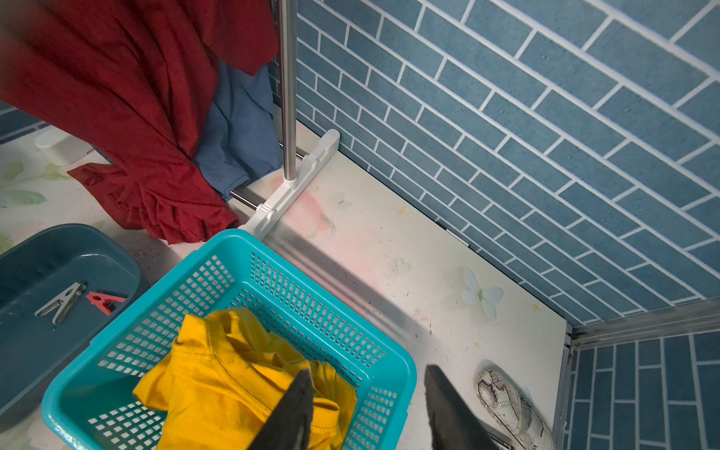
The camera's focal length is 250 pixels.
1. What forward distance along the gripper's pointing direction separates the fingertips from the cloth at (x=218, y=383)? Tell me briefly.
12.7 centimetres in the pointing direction.
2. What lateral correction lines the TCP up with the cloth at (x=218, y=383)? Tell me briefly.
My estimate is 17.1 centimetres to the left.
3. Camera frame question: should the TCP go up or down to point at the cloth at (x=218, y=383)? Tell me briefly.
Move the hand down.
